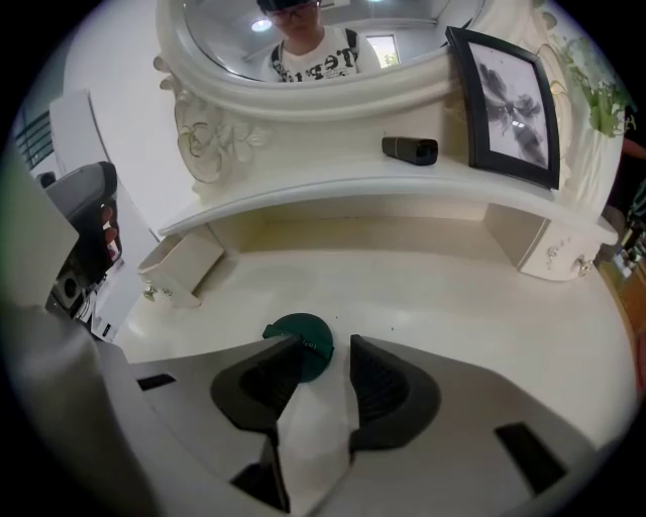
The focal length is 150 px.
Estimate the real-world distance between the point at [299, 301] and the point at [378, 207]. Use centimetres. Roughly is fine. Around 17cm.
Estimate the real-world distance between the raised shelf at [332, 186] and the black tube at [410, 149]. Use centimetres. Roughly is fine. Around 7cm.
Estimate the real-world distance between the round green compact at [315, 328] and the point at [218, 146]. Use centimetres. Roughly is fine. Around 31cm.
Estimate the real-world distance between the point at [289, 223] and the point at [205, 239]. Use centimetres. Roughly is fine. Around 14cm.
Estimate the real-world distance between the point at [304, 326] and the point at [259, 250]. Use centimetres. Roughly is fine. Around 15cm.
